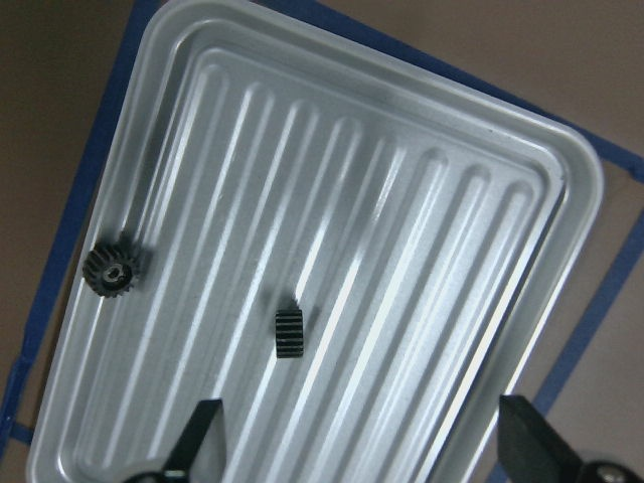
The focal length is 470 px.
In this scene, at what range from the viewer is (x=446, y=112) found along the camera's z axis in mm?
199

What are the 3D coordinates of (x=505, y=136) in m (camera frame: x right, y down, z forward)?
(0.078, -0.045, 0.200)

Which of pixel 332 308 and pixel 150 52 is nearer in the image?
pixel 150 52

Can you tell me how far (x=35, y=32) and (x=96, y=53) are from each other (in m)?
0.027

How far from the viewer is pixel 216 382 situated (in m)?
0.226

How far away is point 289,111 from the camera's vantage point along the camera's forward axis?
0.200 meters

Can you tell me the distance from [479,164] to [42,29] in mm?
196

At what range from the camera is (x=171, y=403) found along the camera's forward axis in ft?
0.750

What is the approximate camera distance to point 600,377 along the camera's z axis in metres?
0.224

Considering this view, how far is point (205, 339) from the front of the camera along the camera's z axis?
22.2cm

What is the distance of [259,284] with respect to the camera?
216 mm

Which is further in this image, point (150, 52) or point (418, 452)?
point (418, 452)

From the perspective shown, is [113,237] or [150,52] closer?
[150,52]

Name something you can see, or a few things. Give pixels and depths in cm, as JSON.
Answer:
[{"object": "ribbed tray", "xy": [573, 170], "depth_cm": 20.3}, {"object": "dark toothed gear", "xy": [113, 270], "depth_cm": 20.4}]

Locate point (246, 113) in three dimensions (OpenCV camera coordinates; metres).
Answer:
(-0.033, -0.055, 0.200)

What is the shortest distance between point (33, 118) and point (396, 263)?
0.571ft

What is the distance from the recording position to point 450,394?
22.5cm

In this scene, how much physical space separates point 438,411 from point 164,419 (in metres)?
0.134
